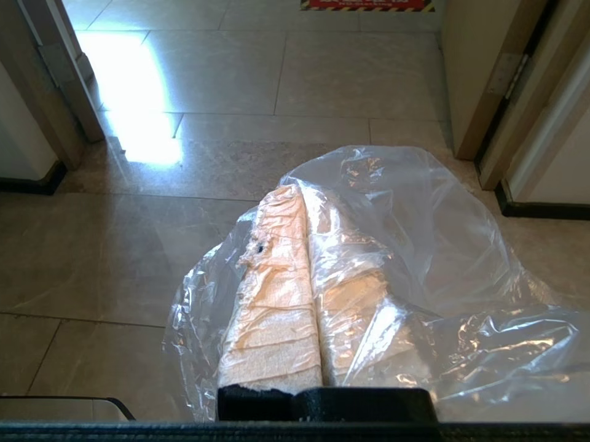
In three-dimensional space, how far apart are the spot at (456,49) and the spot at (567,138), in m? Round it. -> 0.59 metres.
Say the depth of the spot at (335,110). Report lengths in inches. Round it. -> 52 inches.
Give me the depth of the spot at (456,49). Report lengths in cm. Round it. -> 130 centimetres.
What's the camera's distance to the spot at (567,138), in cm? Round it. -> 85 centimetres.
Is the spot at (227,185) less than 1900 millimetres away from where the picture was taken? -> Yep.
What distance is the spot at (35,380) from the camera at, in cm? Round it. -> 73 centimetres.
